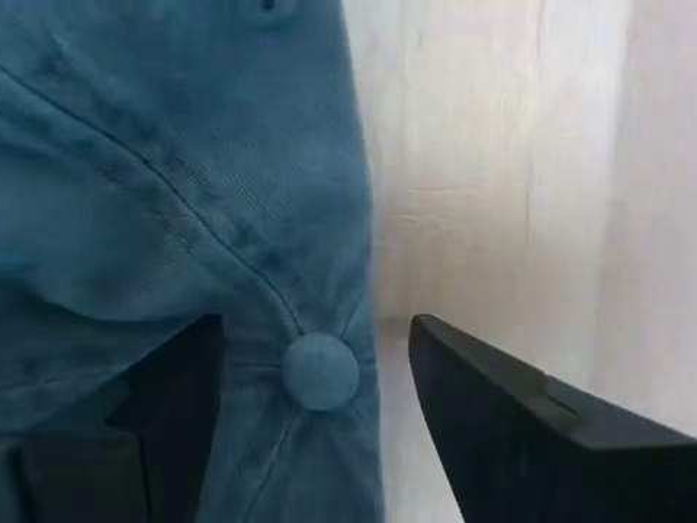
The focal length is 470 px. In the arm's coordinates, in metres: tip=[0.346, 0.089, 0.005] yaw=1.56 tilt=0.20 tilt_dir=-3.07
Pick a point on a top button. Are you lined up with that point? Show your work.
Top button: pixel (320, 363)
Where the gripper would land: (328, 343)
Offset right in the image: about -0.002 m
Offset up in the image: about -0.003 m
Image right, in the arm's axes = (cos(yaw), sin(yaw)) = (cos(1.56), sin(1.56)) = (0.011, 1.000)
Image up, in the arm's axes = (-sin(yaw), cos(yaw)) = (-1.000, 0.011)
Move = offset right * image right + offset up * image up = -0.002 * (0.011, 1.000) + (-0.003) * (-1.000, 0.011) = (0.003, -0.002) m
New position = tip + move = (0.346, 0.089) + (0.003, -0.002) = (0.349, 0.087) m
Length of the move = sqrt(0.003^2 + (-0.002)^2) = 0.004 m
Lined up (within 0.02 m)? 0.004 < 0.02, so yes
